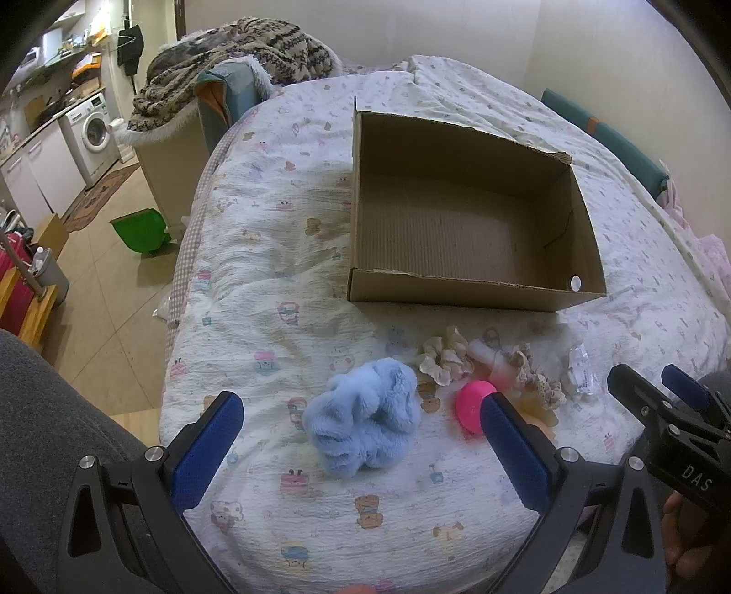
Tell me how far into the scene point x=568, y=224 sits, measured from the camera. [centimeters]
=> About 28.1 cm.
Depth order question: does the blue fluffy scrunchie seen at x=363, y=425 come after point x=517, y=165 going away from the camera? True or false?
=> False.
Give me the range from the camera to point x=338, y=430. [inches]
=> About 6.5 in.
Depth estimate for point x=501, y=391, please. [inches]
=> About 8.9 in.
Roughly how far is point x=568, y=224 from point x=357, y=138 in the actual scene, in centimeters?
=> About 28.2 cm.
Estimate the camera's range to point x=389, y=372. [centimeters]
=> About 20.0 cm.
